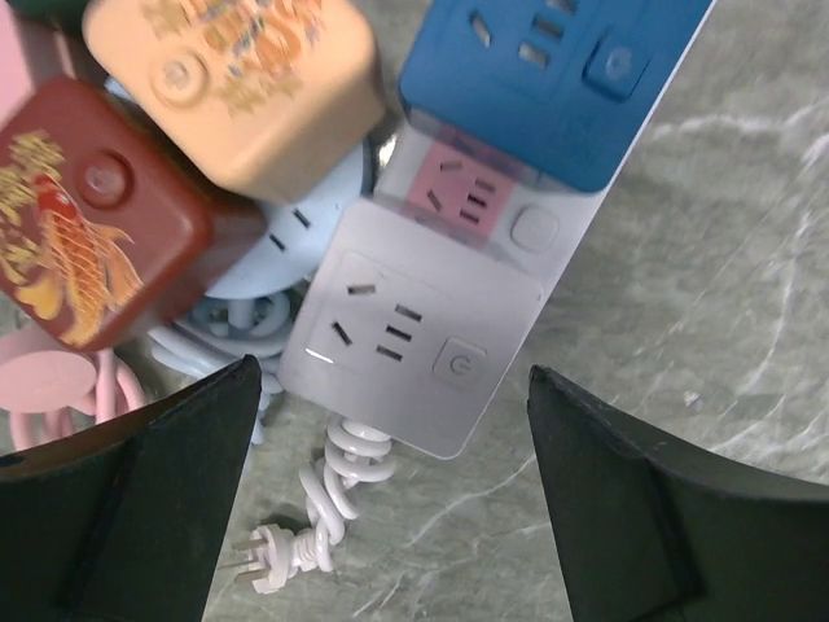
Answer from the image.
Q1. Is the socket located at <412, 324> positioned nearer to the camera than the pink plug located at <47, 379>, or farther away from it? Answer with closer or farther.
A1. closer

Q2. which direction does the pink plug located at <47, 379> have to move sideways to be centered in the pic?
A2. right

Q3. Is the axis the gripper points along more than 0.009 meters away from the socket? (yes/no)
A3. yes

